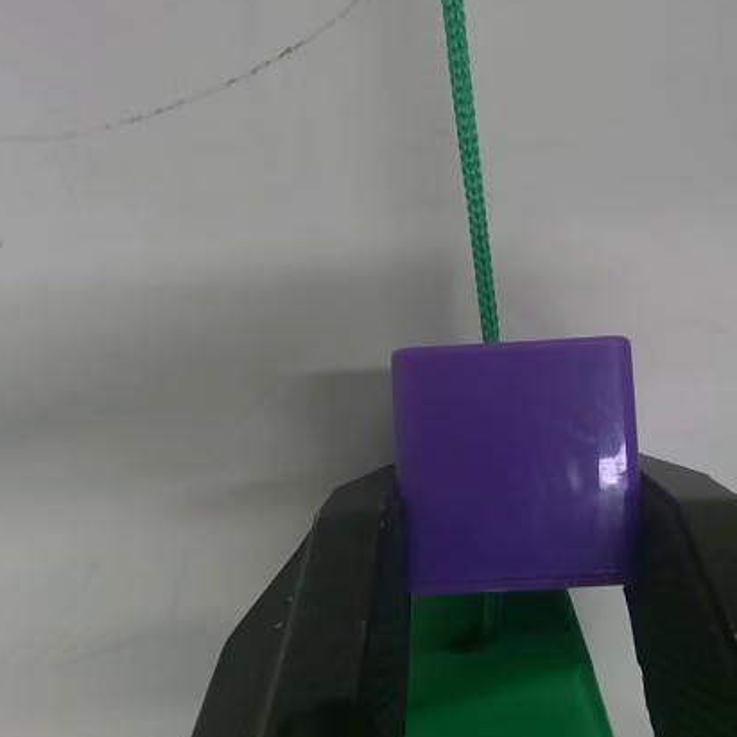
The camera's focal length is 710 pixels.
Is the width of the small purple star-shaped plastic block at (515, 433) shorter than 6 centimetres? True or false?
true
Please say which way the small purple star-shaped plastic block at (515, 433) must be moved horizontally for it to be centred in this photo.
left
